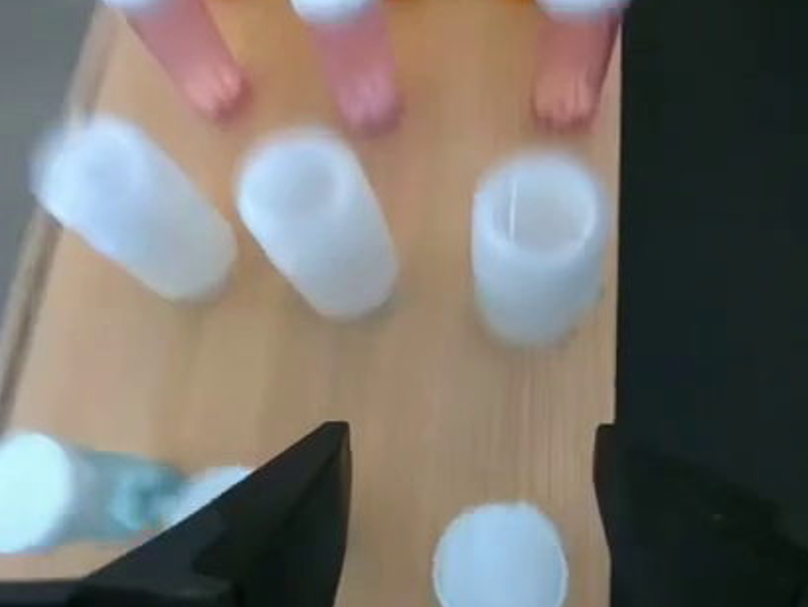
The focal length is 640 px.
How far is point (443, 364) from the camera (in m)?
0.187
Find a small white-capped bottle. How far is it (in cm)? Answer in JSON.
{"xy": [115, 190], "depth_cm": 15.2}
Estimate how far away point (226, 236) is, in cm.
19.7
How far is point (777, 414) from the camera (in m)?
0.216
